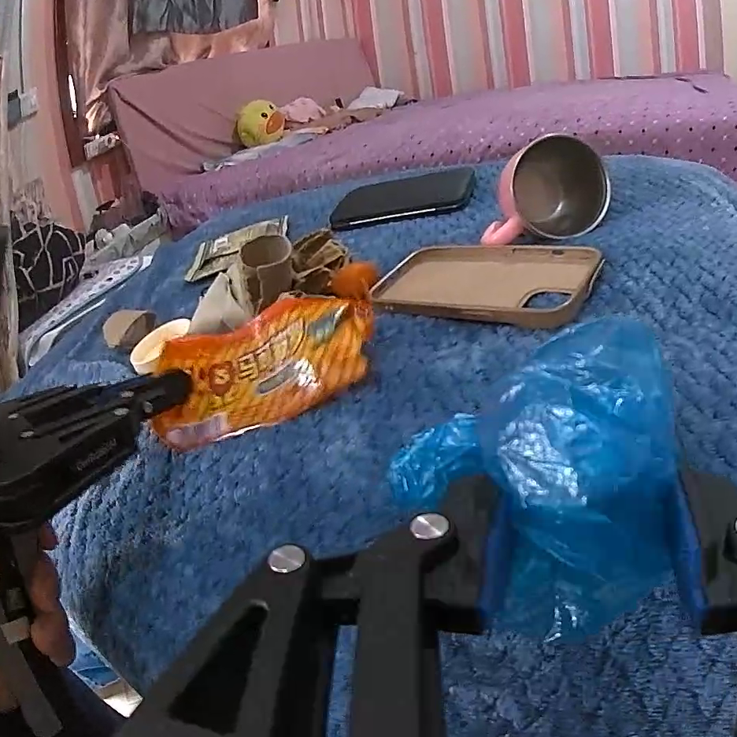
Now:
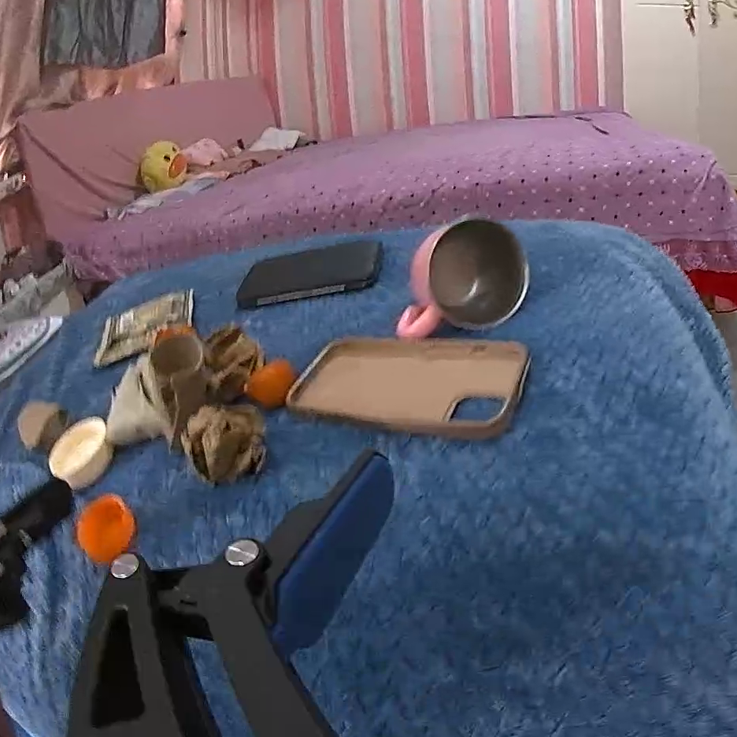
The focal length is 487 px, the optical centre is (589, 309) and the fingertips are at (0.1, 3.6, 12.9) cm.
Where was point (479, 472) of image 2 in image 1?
[540, 352]
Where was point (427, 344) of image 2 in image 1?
[508, 250]
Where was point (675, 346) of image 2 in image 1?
out of view
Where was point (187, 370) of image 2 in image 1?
[273, 262]
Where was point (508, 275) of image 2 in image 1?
[590, 193]
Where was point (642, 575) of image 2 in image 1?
[687, 447]
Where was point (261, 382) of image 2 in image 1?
[344, 278]
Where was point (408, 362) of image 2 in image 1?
[488, 265]
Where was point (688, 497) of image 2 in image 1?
out of view
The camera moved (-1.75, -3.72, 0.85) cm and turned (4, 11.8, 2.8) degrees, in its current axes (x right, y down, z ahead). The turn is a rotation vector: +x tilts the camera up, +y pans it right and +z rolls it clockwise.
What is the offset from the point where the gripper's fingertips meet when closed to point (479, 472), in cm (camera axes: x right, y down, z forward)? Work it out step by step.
In image 1: (540, 352)
Lens distortion: too large to triangulate
Depth by eye ≈ 21.4 cm
Right of the camera ≈ -5.1 cm
Down from the camera ≈ 7.6 cm
Offset = (right, down, depth) − fingertips = (-5.1, 7.6, 21.4) − (0.1, 3.6, 12.9) = (-5.2, 4.0, 8.5) cm
Between the fingers? no
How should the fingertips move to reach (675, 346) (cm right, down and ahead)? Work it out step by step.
In image 1: out of view, so can't triangulate
Depth by eye ≈ 31.8 cm
Right of the camera = (x − centre x) × depth ÷ focal length = (675 − 589) × 31.8 ÷ 487 = 5.6 cm
Down from the camera = (y − centre y) × depth ÷ focal length = (346 − 309) × 31.8 ÷ 487 = 2.4 cm
Offset = (right, down, depth) − fingertips = (5.6, 2.4, 31.8) − (0.1, 3.6, 12.9) = (5.5, -1.2, 18.9) cm
Between the fingers? no
